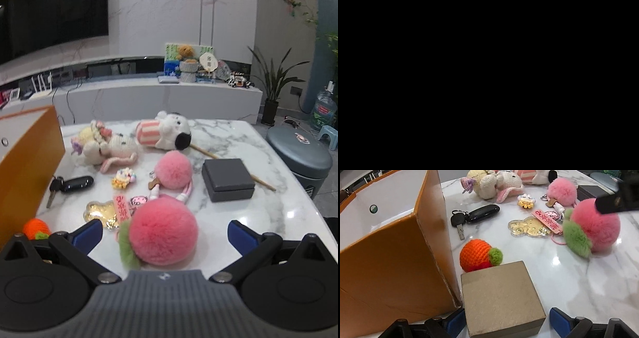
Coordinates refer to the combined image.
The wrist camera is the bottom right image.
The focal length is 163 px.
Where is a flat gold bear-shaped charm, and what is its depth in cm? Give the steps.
Position in the image: (528, 227)
Endpoints: (507, 225), (545, 227)
Size in pixels = sqrt((545 - 507)^2 + (227 - 225)^2) = 38 px
Physical size: about 5.9 cm
Distance from the camera = focal length * physical size / size in pixels = 163 * 5.9 / 38 = 25.3 cm
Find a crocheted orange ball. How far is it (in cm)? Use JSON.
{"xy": [477, 255], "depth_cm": 16.1}
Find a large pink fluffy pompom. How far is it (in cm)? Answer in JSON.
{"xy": [596, 225], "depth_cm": 18.0}
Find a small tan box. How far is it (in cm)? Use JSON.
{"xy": [500, 300], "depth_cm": 12.0}
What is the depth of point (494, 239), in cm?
23.2
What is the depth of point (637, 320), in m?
0.15
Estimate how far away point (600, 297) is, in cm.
16.8
